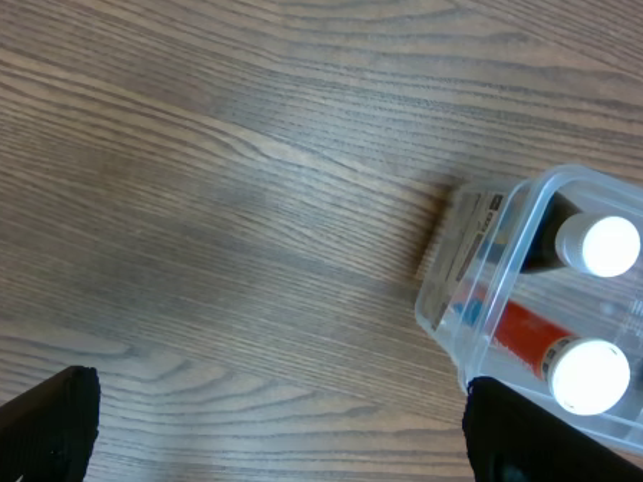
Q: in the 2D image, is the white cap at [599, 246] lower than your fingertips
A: no
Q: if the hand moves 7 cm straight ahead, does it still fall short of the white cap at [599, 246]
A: yes
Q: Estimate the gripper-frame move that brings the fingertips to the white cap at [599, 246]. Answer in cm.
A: right: 15.0 cm, down: 3.0 cm and forward: 12.0 cm
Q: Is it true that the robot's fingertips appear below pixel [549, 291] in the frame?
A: yes
